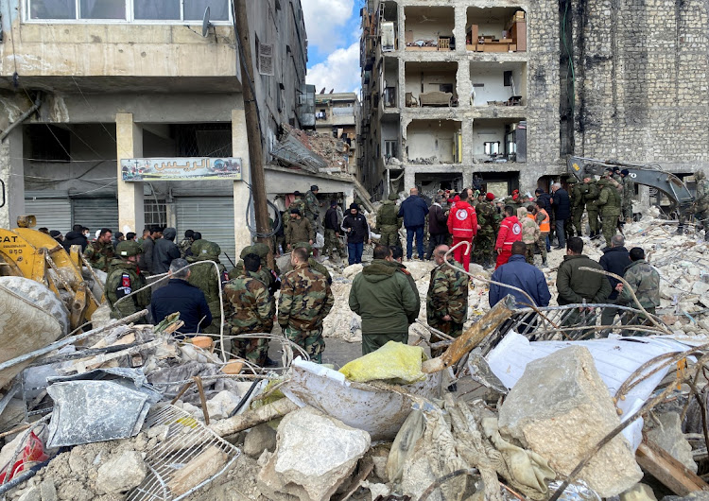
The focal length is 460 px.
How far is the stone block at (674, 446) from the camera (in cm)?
265.8
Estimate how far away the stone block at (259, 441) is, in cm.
310.0
